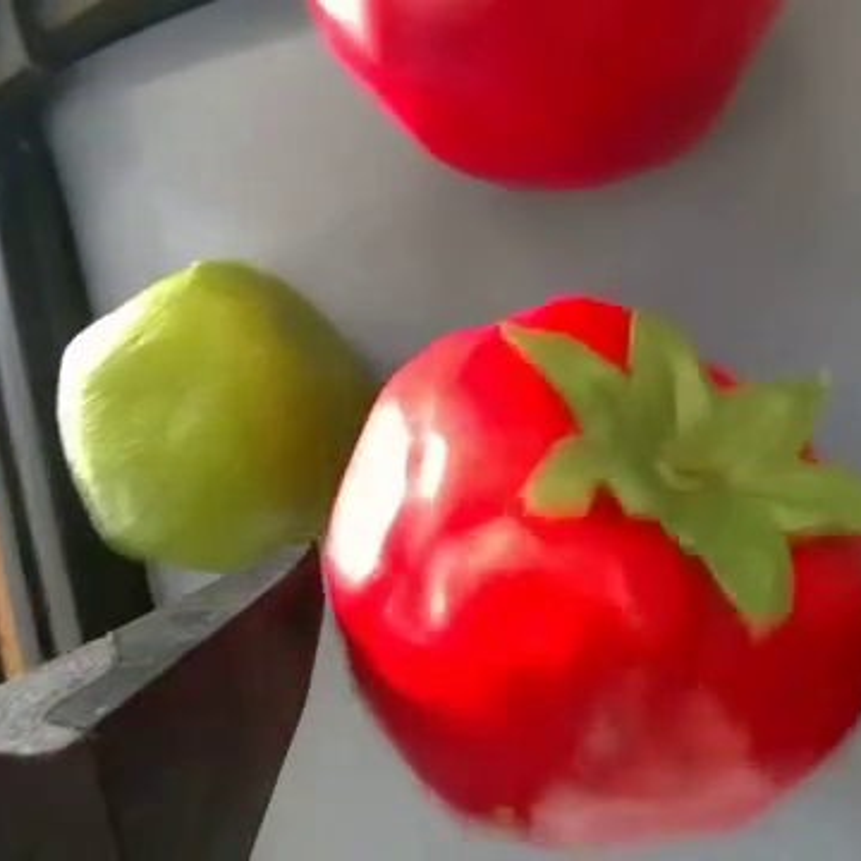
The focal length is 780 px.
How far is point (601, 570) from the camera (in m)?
0.073
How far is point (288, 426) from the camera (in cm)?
12.1
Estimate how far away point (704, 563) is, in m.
0.074
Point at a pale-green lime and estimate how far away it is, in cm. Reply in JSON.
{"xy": [209, 410], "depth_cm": 11.6}
